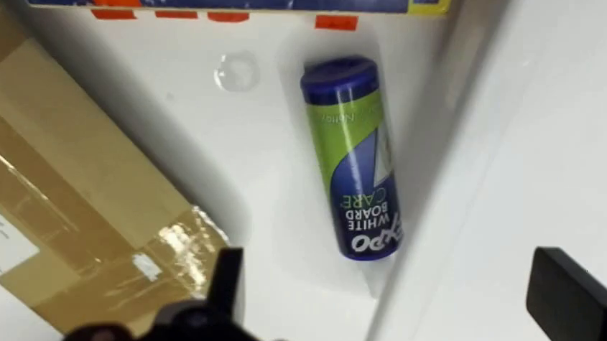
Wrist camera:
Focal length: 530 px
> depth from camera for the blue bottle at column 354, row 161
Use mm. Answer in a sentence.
The range from the camera to the blue bottle at column 354, row 161 is 365 mm.
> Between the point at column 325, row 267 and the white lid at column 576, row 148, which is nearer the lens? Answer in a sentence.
Comparing the white lid at column 576, row 148 with the point at column 325, row 267, the nearer to the camera is the white lid at column 576, row 148.
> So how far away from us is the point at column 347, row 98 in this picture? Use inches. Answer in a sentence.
The range from the camera to the point at column 347, row 98 is 13.5 in.
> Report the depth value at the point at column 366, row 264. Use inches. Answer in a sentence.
From the lens, the point at column 366, row 264 is about 17.4 in away.
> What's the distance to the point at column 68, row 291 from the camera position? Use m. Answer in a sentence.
The z-distance from the camera to the point at column 68, row 291 is 0.368 m.
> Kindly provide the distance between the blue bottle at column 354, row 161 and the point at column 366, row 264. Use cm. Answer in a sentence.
The direct distance between the blue bottle at column 354, row 161 and the point at column 366, row 264 works out to 11.7 cm.
